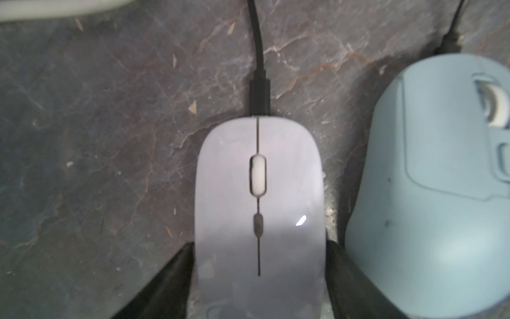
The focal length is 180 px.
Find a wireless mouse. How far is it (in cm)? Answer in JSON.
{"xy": [261, 226], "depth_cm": 7.6}
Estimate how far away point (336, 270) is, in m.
0.081
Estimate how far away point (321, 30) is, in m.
0.087
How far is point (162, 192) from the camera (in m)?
0.097
